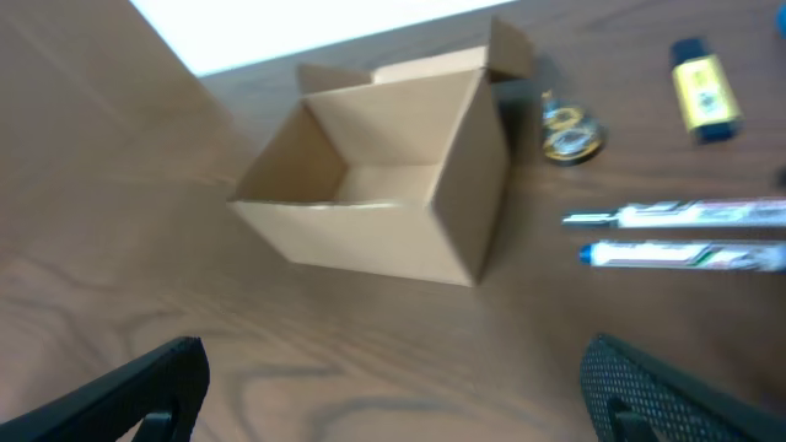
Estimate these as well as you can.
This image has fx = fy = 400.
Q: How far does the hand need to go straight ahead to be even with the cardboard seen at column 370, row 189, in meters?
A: Estimated 0.325 meters.
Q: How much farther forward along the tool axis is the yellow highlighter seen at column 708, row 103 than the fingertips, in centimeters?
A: About 23.5 centimeters, forward only.
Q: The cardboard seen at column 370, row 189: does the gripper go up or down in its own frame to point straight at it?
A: In the gripper's own frame, the vertical direction toward the cardboard seen at column 370, row 189 is down.
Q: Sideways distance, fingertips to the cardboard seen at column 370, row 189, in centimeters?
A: Close to 2.2 centimeters to the left.
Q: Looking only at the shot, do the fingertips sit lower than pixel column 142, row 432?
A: No.
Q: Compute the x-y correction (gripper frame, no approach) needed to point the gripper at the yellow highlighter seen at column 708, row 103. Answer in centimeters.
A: The gripper should go 23.7 centimeters to the right and 2.7 centimeters up.
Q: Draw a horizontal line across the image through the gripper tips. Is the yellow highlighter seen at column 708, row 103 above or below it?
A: In the image, the yellow highlighter seen at column 708, row 103 is above the gripper tips.
